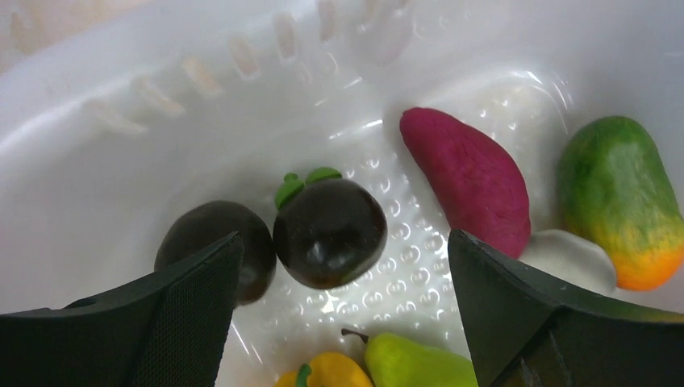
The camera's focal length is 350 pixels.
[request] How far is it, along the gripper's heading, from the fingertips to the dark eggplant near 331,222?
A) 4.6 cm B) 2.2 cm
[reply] B
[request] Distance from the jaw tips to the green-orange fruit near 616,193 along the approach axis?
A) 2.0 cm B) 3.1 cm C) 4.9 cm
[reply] C
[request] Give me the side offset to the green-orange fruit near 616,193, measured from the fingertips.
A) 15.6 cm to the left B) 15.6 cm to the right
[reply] B
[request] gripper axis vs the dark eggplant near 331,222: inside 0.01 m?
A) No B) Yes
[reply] A
